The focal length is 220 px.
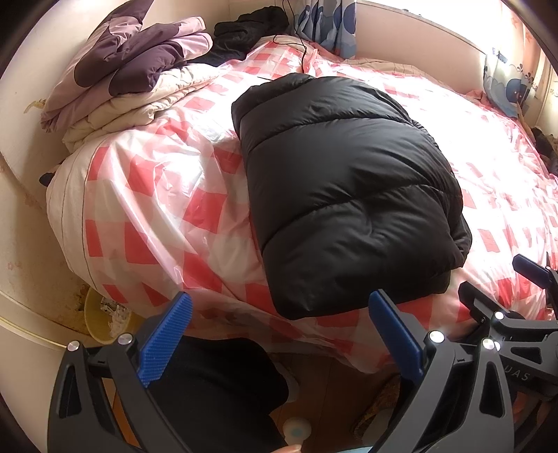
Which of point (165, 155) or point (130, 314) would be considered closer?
point (165, 155)

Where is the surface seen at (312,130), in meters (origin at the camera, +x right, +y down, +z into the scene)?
(0.031, -0.096, 0.185)

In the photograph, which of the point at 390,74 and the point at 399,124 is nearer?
the point at 399,124

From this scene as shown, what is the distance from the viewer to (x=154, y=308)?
0.292m

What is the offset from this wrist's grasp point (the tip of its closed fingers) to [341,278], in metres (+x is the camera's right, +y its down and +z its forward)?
(0.040, -0.005, 0.001)

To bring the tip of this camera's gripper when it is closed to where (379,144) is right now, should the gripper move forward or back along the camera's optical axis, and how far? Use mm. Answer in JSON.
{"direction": "forward", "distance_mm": 30}

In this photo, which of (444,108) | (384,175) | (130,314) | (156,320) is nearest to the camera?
(156,320)

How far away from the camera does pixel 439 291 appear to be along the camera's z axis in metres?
0.179

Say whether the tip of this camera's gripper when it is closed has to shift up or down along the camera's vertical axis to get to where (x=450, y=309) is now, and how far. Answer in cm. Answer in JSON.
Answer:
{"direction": "down", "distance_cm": 6.2}

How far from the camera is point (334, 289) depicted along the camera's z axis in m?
0.132

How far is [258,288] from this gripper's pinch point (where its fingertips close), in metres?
0.126

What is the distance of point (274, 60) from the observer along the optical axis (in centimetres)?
62.3

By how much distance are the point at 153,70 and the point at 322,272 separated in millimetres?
347

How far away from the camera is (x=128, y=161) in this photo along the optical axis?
22.5 cm

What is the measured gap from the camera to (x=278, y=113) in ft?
0.708

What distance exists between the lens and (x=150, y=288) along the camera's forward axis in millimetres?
254

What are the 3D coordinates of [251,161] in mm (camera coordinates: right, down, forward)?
(-29, -74, 212)

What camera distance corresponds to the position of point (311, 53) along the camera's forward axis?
25.92 inches

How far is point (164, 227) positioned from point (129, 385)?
0.728 ft

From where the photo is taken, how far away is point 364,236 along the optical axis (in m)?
0.137

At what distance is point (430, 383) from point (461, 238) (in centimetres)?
19.7

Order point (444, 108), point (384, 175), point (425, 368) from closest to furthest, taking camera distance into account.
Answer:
point (425, 368), point (384, 175), point (444, 108)

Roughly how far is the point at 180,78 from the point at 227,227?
1.017 feet

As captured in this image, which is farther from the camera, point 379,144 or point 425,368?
point 379,144

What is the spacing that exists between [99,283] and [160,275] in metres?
0.147

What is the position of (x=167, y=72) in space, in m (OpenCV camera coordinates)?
(-0.206, -0.296, 0.275)

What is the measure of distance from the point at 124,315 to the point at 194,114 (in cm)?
48.8
